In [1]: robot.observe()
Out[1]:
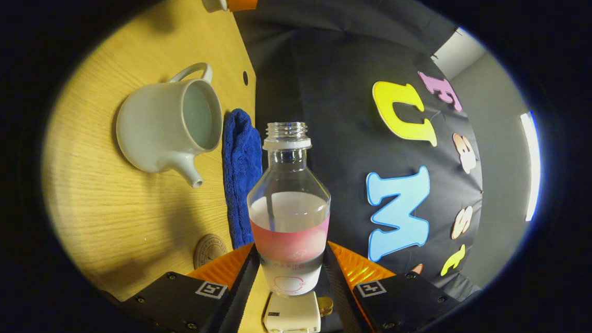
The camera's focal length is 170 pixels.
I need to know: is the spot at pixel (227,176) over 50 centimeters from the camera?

Nope.

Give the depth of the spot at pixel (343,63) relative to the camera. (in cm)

Approx. 58.3 centimeters.

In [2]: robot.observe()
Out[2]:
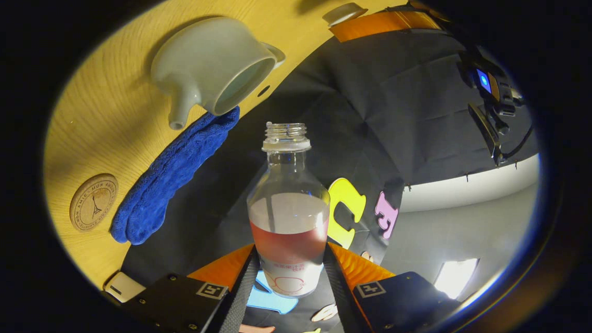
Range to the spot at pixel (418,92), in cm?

Approx. 69.3 centimeters.

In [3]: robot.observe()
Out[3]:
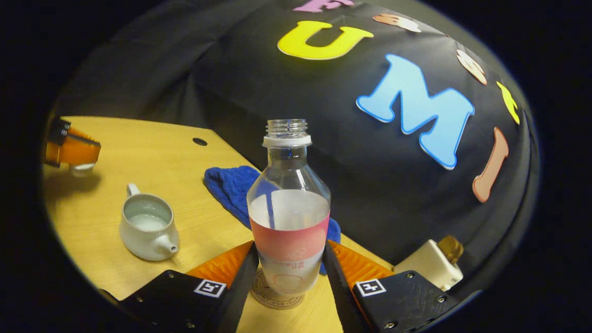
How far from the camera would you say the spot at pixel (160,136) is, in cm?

Approx. 41.9 centimeters.

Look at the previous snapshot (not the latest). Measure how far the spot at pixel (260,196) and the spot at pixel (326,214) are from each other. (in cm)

Approx. 4.5 centimeters.

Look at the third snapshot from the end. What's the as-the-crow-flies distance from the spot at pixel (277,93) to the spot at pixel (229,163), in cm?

Approx. 41.7 centimeters.

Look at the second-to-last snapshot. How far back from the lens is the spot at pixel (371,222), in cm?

Approx. 87.4 centimeters.

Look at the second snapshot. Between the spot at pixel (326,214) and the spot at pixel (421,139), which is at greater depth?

The spot at pixel (421,139).

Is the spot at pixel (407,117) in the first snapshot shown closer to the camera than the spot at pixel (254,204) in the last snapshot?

Nope.

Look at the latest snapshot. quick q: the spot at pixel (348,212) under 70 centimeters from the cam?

Yep.

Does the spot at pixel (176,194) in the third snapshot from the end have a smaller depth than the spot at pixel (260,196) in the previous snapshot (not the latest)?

Nope.

